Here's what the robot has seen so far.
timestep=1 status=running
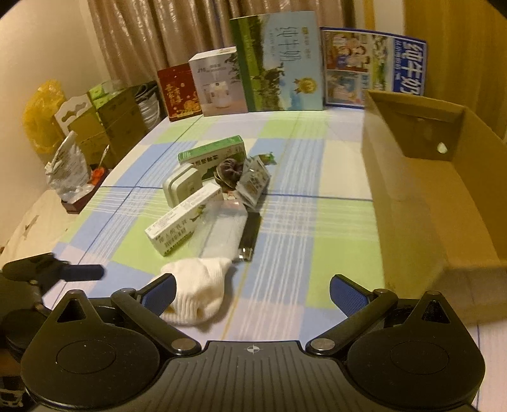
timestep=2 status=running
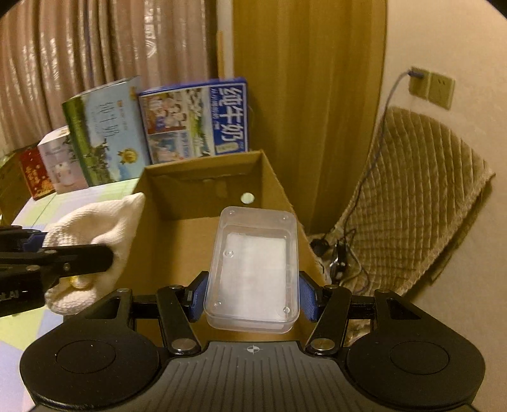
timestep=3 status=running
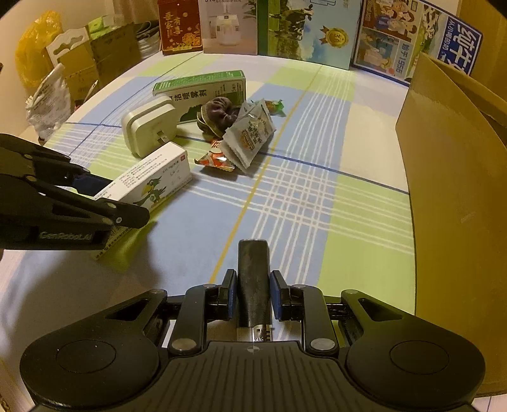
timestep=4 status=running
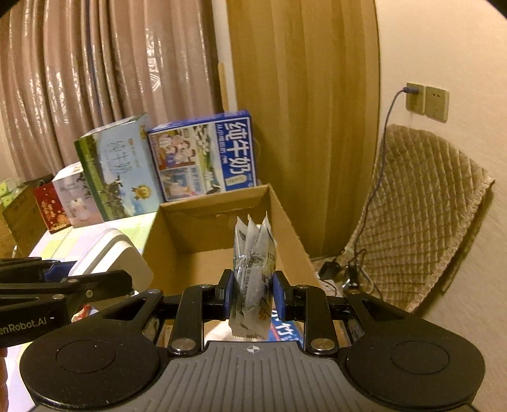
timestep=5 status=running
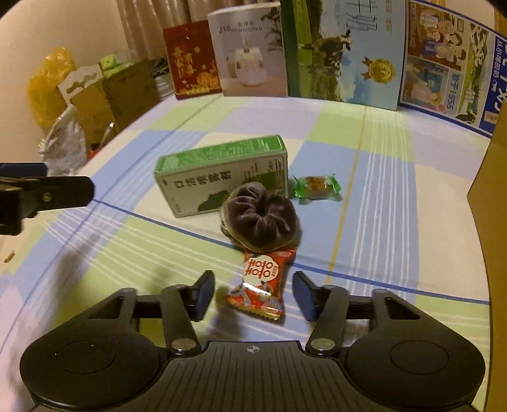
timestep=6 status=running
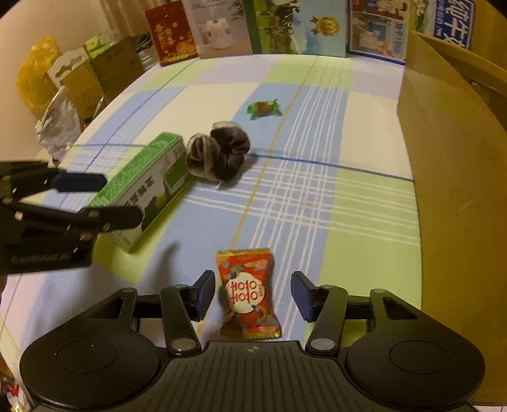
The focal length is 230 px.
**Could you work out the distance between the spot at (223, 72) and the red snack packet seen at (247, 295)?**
~17.0 inches

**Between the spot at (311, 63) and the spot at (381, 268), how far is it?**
~15.9 inches

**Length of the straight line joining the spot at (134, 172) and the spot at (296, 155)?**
~6.6 inches

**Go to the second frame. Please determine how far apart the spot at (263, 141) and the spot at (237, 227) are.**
~25.0 inches

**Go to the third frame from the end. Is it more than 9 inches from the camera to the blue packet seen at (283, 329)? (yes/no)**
yes

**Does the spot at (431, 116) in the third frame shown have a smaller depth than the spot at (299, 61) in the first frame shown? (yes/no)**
yes

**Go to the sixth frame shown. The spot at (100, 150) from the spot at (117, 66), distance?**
~38.5 inches

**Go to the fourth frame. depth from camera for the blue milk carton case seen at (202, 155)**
~24.4 inches

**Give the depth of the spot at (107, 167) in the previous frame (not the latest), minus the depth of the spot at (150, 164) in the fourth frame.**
-10.5 inches

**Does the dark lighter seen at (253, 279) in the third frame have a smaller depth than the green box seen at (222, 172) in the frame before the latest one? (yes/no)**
yes

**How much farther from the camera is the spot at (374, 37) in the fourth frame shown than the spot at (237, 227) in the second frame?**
15.7 inches

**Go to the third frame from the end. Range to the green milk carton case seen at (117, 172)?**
~22.4 inches

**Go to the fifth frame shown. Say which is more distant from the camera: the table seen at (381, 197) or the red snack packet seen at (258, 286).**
the table

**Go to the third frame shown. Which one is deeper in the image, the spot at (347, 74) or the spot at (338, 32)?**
the spot at (347, 74)

